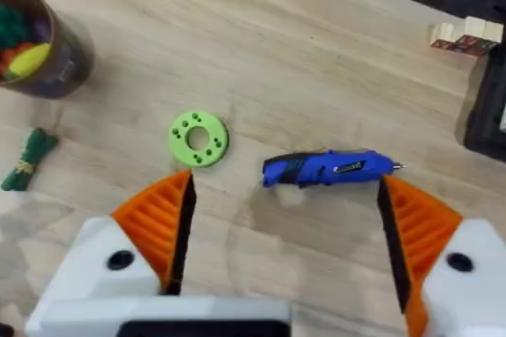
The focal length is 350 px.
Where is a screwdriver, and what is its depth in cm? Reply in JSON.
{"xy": [329, 169], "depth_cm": 52.1}
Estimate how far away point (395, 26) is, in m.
0.59
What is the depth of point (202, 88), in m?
0.56
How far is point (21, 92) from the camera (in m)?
0.49
